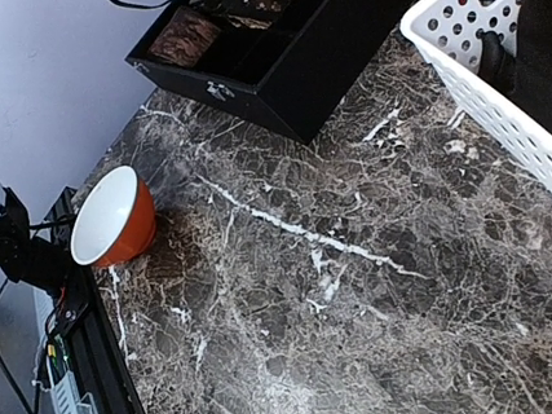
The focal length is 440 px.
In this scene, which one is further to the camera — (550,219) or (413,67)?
(413,67)

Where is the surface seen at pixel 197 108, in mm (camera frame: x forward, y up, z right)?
(545, 126, -98)

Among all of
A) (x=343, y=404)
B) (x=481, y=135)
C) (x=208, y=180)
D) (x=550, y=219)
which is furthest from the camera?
(x=208, y=180)

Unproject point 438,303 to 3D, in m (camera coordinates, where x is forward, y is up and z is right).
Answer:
(0.253, -0.056, 0.100)

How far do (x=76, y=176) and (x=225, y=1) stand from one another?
43.2cm

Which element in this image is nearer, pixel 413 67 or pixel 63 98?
pixel 413 67

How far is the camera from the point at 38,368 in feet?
1.591

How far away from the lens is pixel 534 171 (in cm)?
24.1

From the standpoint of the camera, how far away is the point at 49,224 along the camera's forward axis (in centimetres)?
59.5

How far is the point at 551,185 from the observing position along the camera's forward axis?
8.81 inches

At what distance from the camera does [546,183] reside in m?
0.233

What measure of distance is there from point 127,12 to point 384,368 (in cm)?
62.6

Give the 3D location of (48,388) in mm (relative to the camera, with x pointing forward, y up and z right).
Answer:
(453, -217, -274)

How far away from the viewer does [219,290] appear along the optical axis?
1.212 feet

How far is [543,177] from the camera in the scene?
0.229 meters

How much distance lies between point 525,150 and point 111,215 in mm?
408

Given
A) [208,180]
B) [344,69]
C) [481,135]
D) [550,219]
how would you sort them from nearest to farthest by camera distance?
[550,219] < [481,135] < [344,69] < [208,180]

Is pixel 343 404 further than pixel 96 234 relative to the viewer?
No

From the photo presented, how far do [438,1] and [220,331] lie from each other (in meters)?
0.293

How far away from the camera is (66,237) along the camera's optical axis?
23.08 inches

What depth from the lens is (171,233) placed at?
44.9 cm

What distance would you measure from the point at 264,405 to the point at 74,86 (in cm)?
57.0

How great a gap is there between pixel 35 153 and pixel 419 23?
0.612 metres
